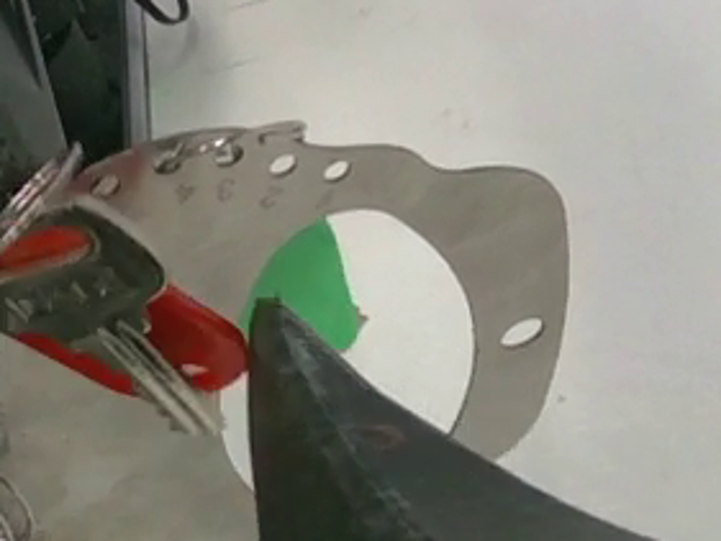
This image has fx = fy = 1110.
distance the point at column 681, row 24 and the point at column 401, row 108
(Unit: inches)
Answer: 4.9
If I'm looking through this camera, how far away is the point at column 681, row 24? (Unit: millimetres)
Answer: 515
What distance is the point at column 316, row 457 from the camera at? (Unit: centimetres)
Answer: 9.6
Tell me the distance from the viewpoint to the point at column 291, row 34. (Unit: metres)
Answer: 0.559
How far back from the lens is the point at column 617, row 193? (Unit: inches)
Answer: 18.7
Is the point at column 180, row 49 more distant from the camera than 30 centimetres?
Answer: yes
